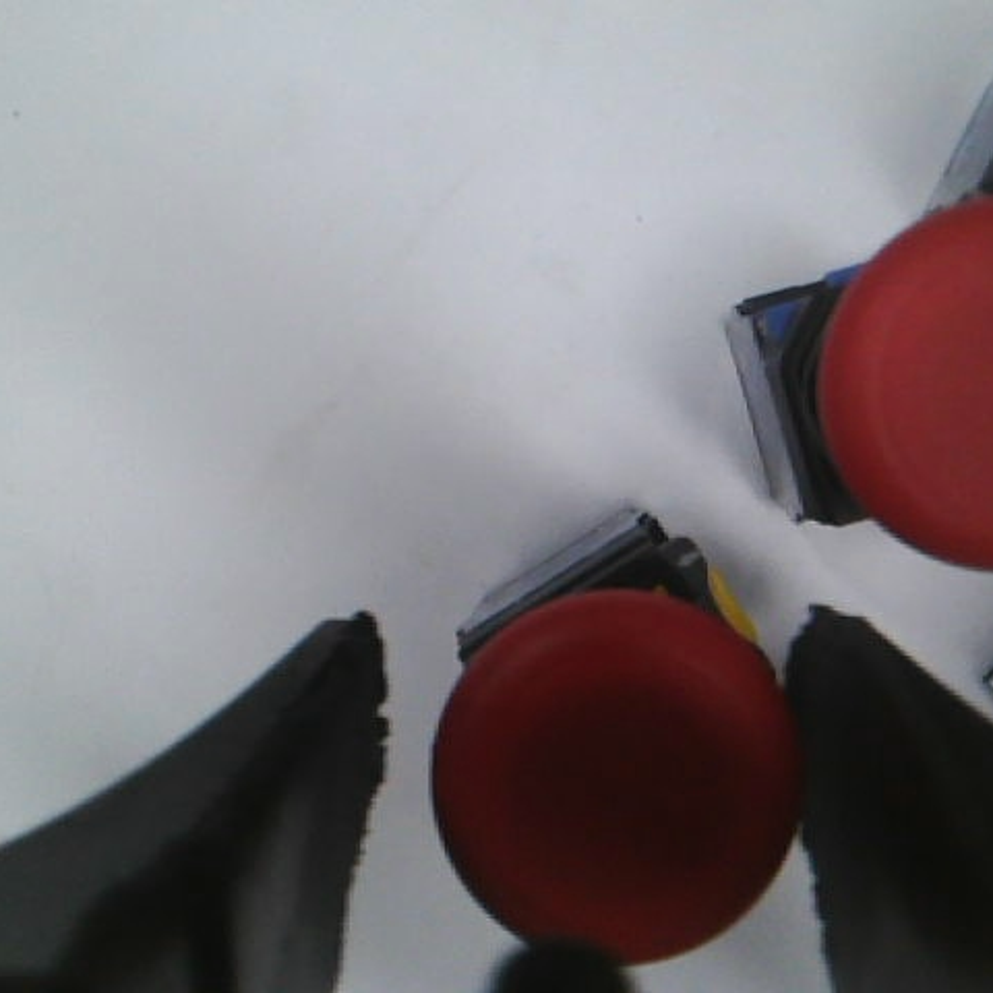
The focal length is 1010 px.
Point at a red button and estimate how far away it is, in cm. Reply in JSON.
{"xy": [619, 766], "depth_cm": 10.3}
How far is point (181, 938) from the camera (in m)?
0.07
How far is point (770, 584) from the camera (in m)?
0.18
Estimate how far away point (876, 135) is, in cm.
17.7
